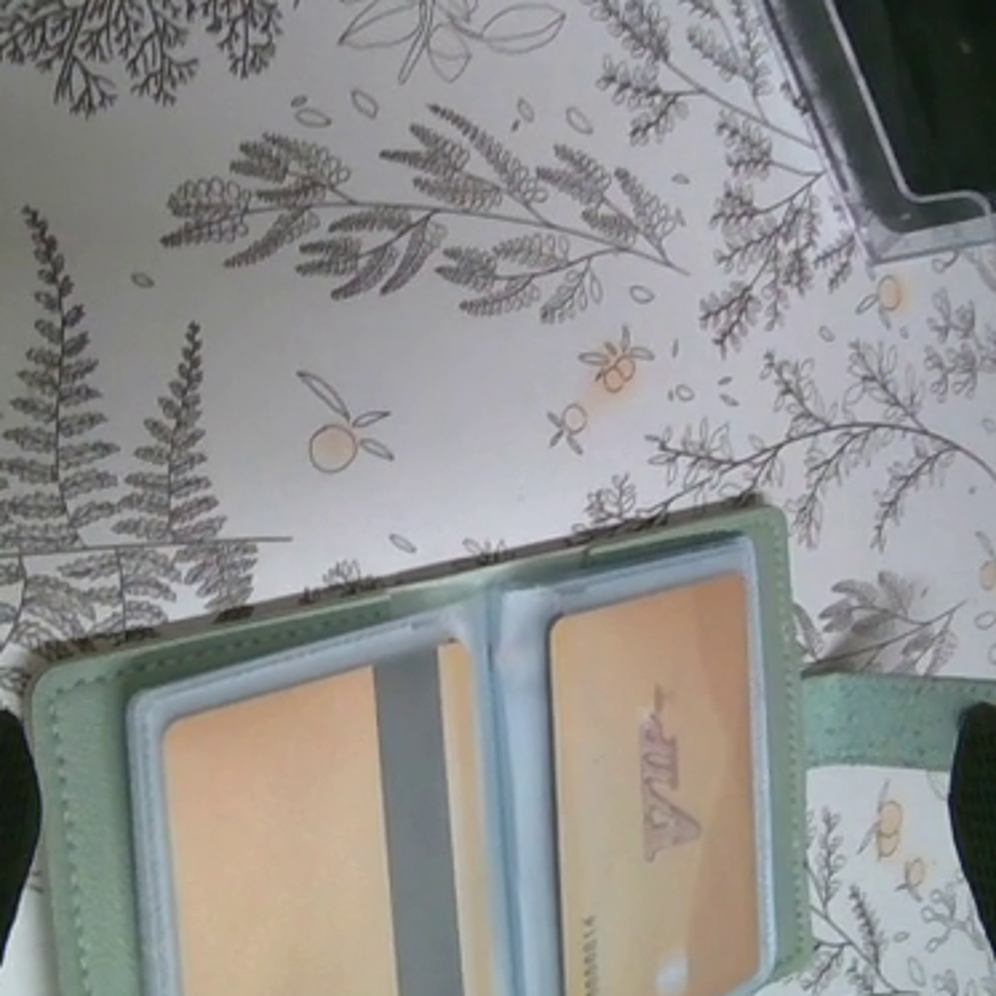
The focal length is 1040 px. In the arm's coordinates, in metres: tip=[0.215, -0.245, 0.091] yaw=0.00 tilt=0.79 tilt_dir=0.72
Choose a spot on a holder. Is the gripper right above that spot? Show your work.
Holder: pixel (92, 724)
Going straight down, the gripper lands at: (183, 625)
Gap right in the image ≈ -0.013 m
Gap up in the image ≈ -0.012 m
Image right, in the arm's axes = (cos(yaw), sin(yaw)) = (cos(0.00), sin(0.00)) = (1.000, 0.000)
Image up, in the arm's axes = (-sin(yaw), cos(yaw)) = (0.000, 1.000)
Move = gap right · image right + gap up · image up = -0.013 · (1.000, 0.000) + (-0.012) · (0.000, 1.000) = (-0.013, -0.012) m
Goal = tip + move = (0.215, -0.245) + (-0.013, -0.012) = (0.202, -0.257) m
Length of the move = √((-0.013)² + (-0.012)²) = 0.018 m
Lined up (within 0.02 m)? 0.018 < 0.02, so yes
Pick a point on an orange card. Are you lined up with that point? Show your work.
Orange card: pixel (676, 778)
Going straight down, the gripper lands at: (183, 625)
Gap right in the image ≈ 0.097 m
Gap up in the image ≈ -0.041 m
Image right, in the arm's axes = (cos(yaw), sin(yaw)) = (cos(0.00), sin(0.00)) = (1.000, 0.000)
Image up, in the arm's axes = (-sin(yaw), cos(yaw)) = (0.000, 1.000)
Move = gap right · image right + gap up · image up = 0.097 · (1.000, 0.000) + (-0.041) · (0.000, 1.000) = (0.097, -0.041) m
Goal = tip + move = (0.215, -0.245) + (0.097, -0.041) = (0.312, -0.286) m
Length of the move = √(0.097² + (-0.041)²) = 0.105 m
Lined up (within 0.02 m)? 0.105 ≥ 0.02, so no
